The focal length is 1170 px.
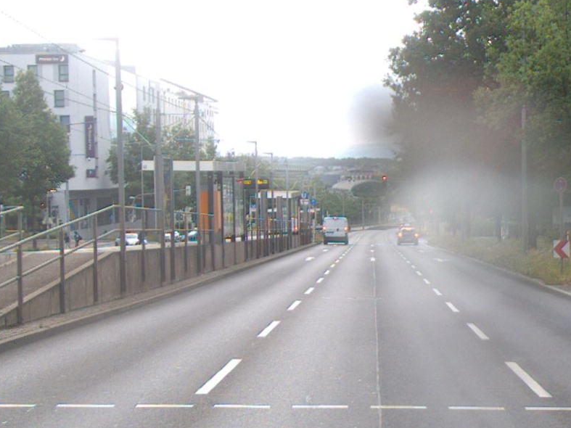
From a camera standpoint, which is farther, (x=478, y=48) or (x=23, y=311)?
(x=478, y=48)

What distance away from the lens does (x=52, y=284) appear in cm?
2009

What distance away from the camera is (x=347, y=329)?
726 inches

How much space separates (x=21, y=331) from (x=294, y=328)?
14.1 ft

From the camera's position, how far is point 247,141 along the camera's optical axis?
5350 centimetres

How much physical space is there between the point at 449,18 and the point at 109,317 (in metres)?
25.8

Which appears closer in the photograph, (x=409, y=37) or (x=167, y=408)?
(x=167, y=408)

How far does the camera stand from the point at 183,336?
56.6ft

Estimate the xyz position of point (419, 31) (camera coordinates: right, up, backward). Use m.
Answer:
(5.70, 7.40, -49.66)

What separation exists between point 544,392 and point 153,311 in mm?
12431

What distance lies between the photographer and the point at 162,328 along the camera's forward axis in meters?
18.7

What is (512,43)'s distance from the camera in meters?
37.6

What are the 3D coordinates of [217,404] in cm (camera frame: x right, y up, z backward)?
(-61, -164, -1070)

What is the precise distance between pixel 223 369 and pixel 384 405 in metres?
3.13

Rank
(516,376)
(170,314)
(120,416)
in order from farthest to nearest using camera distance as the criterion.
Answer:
(170,314), (516,376), (120,416)

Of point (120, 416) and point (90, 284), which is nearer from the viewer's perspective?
point (120, 416)

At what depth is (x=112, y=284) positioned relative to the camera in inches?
941

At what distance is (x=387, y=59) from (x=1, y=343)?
110 ft

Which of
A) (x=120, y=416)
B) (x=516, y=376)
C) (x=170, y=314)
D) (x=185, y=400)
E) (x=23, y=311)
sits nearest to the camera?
(x=120, y=416)

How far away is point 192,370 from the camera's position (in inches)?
518

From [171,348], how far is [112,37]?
10.8 meters

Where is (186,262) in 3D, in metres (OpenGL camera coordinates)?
(-2.75, -1.28, -32.98)

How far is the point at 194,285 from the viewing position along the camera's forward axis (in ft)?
100
